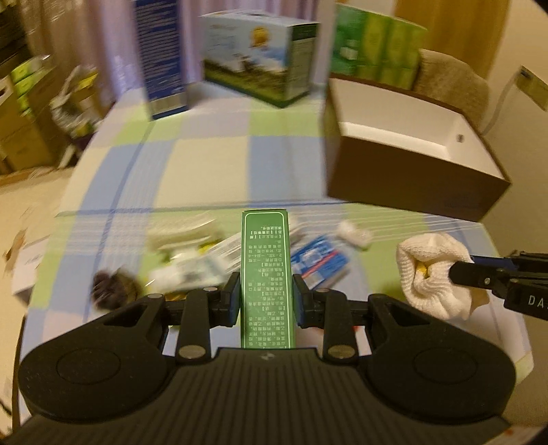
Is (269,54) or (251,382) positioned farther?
(269,54)

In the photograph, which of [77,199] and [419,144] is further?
[419,144]

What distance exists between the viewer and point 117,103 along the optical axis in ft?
1.84

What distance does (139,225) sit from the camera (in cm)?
34.3

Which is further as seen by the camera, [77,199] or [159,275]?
[77,199]

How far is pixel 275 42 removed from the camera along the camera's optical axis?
43.8cm

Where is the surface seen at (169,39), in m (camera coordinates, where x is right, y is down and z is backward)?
(-0.193, -0.347, -0.384)

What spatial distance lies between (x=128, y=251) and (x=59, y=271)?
12.7 centimetres

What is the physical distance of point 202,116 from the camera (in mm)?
521

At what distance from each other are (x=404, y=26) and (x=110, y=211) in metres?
0.72

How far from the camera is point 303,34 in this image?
1.431ft

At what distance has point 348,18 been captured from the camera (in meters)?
0.40

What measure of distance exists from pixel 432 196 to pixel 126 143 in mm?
581

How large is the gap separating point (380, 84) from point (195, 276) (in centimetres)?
49.7

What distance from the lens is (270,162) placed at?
1.438 ft

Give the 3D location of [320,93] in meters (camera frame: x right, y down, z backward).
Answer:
(0.142, -0.331, -0.624)

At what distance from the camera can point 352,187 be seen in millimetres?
368
